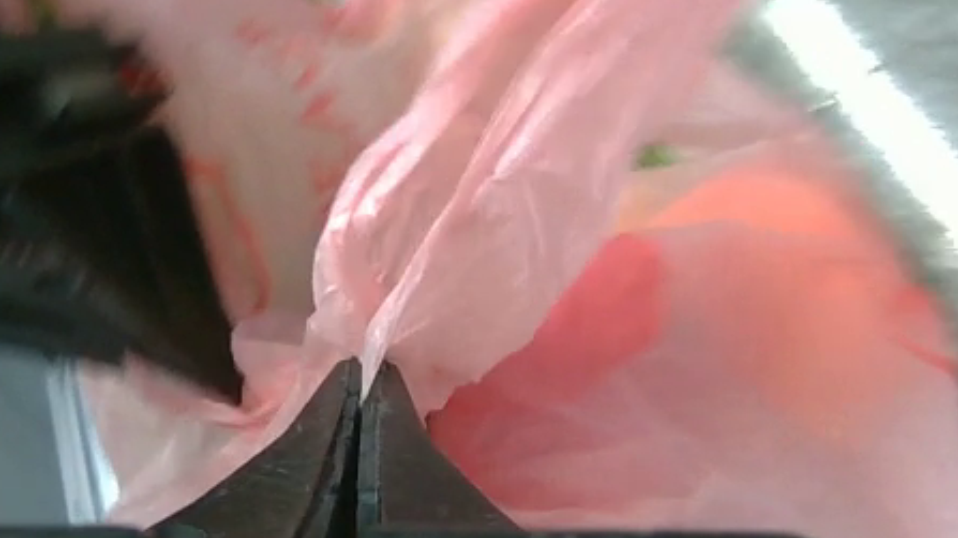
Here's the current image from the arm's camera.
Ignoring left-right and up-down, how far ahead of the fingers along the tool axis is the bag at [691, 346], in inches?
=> approximately 1.6 inches
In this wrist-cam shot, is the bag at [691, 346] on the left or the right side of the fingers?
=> right
